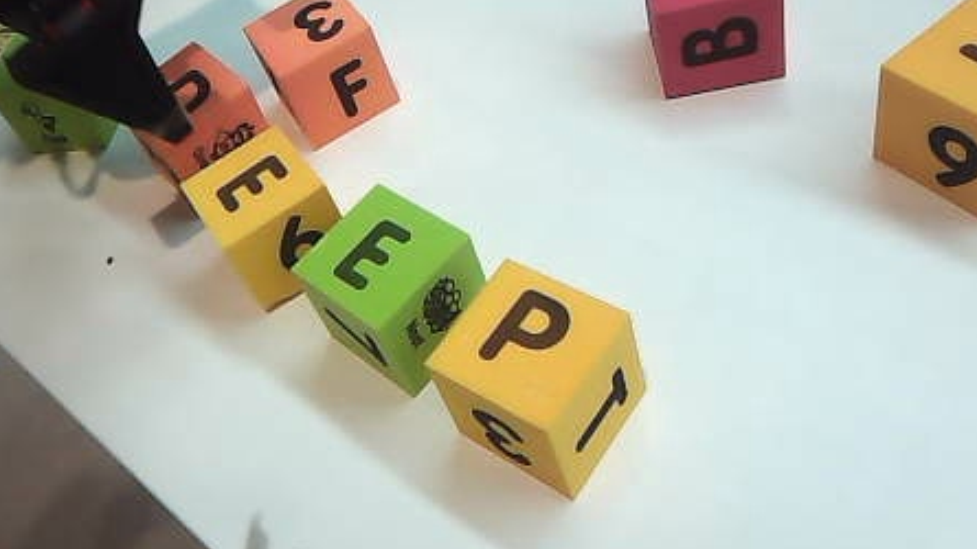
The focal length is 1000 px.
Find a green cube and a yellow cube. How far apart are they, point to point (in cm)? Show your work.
Green cube: pixel (389, 279), depth ≈ 36.6 cm
Yellow cube: pixel (969, 121), depth ≈ 34.2 cm
Gap across the image ≈ 20.5 cm
Depth gap = 36.6 − 34.2 = 2.4 cm
Straight-line distance = √(gap across the image² + depth gap²) = √(20.5² + 2.4²) = 20.6 cm
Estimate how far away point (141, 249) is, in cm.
48.9
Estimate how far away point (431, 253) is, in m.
0.368
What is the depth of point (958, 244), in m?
0.361
